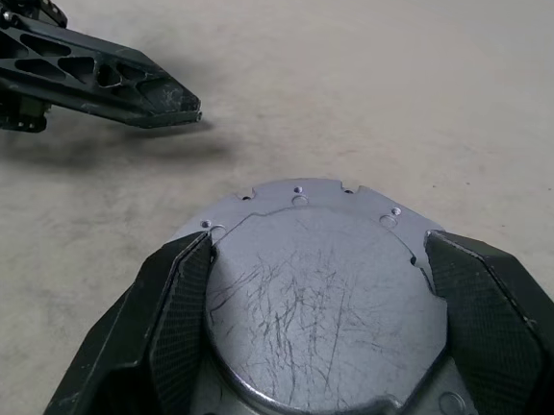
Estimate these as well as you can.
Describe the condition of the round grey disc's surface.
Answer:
Scratched and scuffed.
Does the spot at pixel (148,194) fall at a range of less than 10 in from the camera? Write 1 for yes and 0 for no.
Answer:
1
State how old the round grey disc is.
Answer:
Can't tell from the photo.
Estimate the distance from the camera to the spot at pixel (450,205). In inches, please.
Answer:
6.0 in
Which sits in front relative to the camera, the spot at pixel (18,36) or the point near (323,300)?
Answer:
The point near (323,300)
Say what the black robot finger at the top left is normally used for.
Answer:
It is normally used for gripping and moving objects.
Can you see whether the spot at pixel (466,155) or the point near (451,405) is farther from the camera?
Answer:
The spot at pixel (466,155)
